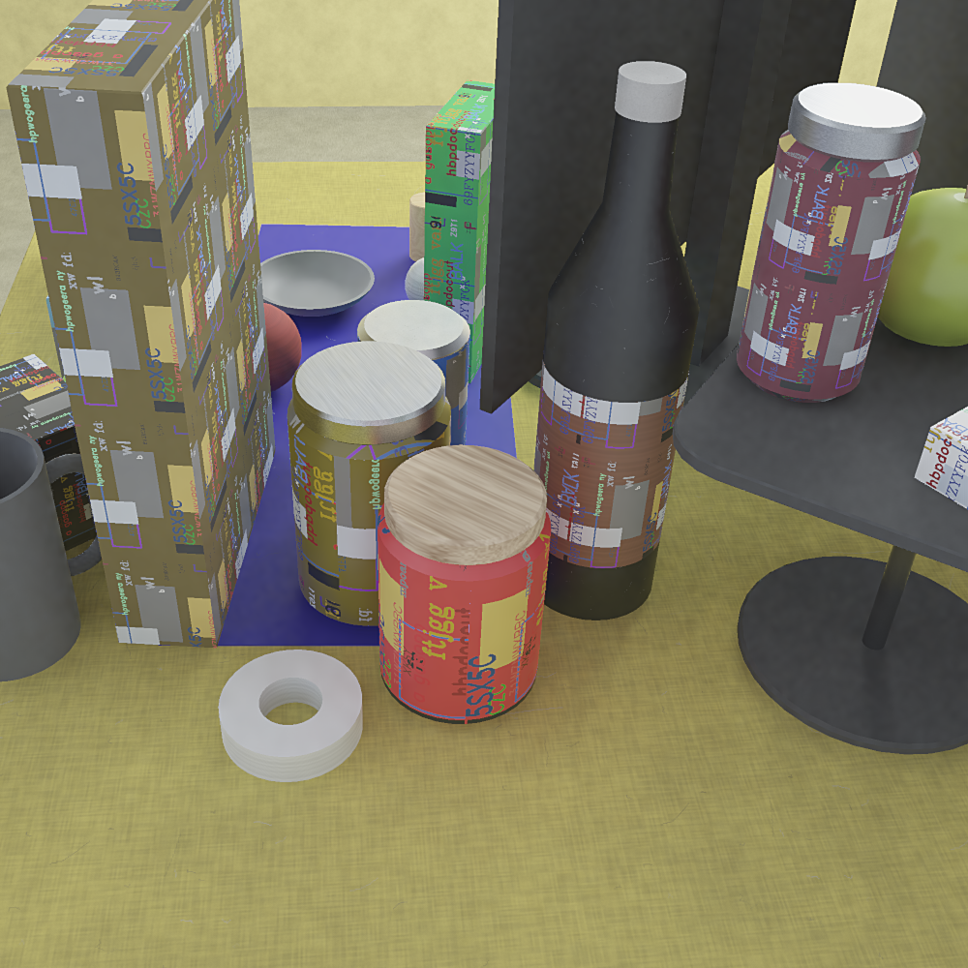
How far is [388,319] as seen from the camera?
70.8 centimetres

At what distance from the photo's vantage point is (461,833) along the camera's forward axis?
0.57 metres

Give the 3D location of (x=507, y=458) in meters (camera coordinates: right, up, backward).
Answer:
(0.012, 0.013, -0.600)

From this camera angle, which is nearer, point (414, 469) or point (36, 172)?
point (36, 172)

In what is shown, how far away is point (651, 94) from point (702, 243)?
324 millimetres

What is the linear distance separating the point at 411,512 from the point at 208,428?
0.12 metres

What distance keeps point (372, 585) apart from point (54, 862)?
206mm

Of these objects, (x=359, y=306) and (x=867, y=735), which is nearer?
(x=867, y=735)

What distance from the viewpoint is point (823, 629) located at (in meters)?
0.68

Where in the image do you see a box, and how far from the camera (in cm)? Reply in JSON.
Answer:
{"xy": [155, 296], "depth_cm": 52.7}

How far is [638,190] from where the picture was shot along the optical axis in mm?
553

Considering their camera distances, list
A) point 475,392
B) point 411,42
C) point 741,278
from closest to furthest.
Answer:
1. point 475,392
2. point 741,278
3. point 411,42

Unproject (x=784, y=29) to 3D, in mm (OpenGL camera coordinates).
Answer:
(196, 297, -787)

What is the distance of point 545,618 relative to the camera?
2.267ft

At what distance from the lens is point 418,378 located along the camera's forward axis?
62.4 cm

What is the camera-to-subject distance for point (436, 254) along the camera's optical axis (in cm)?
82.4

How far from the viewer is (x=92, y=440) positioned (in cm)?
57.6

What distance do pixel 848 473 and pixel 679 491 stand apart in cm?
25.8
